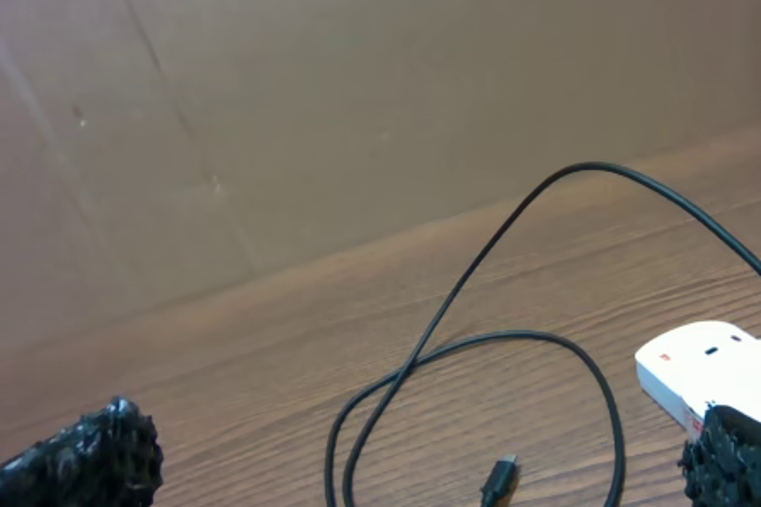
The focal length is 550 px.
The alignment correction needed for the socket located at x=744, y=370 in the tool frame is 14.5 cm to the right and 9.6 cm down.
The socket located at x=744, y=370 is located 22.1 cm from the end effector's fingertips.
